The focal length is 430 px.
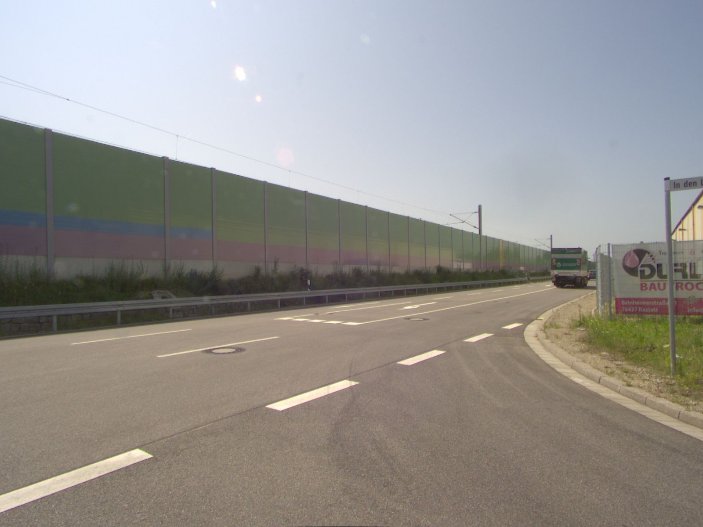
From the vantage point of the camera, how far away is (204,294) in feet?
66.5

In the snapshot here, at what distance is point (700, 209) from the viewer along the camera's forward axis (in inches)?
1437

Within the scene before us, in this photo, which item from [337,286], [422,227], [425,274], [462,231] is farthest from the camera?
[462,231]

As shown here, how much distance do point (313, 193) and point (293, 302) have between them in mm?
8717

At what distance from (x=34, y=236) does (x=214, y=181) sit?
8630 mm

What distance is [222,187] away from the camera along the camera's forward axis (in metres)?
22.6

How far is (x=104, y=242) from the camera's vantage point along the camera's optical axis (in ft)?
57.1

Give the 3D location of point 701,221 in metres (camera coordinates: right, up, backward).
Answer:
(34.23, 4.00, -43.40)

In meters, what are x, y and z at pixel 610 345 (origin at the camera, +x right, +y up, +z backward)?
(4.80, -1.47, -8.13)

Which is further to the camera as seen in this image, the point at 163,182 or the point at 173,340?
the point at 163,182

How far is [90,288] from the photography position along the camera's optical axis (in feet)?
53.1

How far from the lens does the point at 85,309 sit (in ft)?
44.8

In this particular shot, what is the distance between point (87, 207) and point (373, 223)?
72.9 feet

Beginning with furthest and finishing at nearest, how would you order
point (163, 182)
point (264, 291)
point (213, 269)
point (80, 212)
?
point (264, 291) > point (213, 269) > point (163, 182) > point (80, 212)

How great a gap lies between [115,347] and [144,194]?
12.1m

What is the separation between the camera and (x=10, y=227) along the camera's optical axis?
1474cm

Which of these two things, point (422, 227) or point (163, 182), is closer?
point (163, 182)

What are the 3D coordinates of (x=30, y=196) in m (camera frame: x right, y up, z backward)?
(-11.57, 2.32, -15.27)

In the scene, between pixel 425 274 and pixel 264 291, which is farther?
pixel 425 274

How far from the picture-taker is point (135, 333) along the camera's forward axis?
11012 millimetres

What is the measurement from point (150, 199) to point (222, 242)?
4366 millimetres

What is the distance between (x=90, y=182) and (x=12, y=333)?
23.5ft

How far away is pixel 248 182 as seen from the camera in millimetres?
24042
